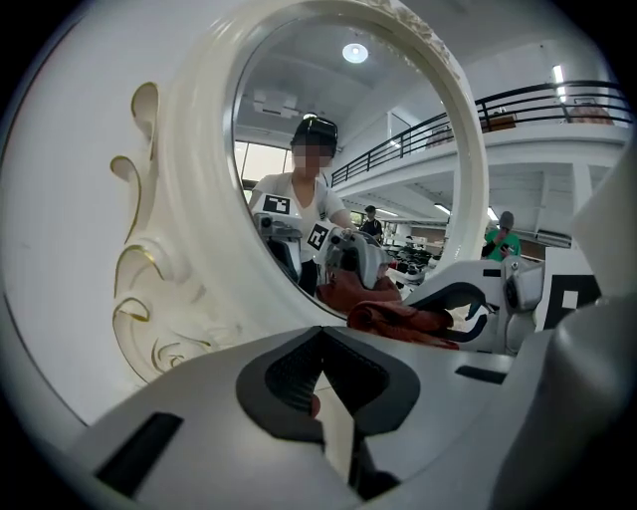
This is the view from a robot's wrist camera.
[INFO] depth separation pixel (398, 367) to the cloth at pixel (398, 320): 7 cm
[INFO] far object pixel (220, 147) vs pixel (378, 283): Pixel (378, 283)
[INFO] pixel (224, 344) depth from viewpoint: 11 cm
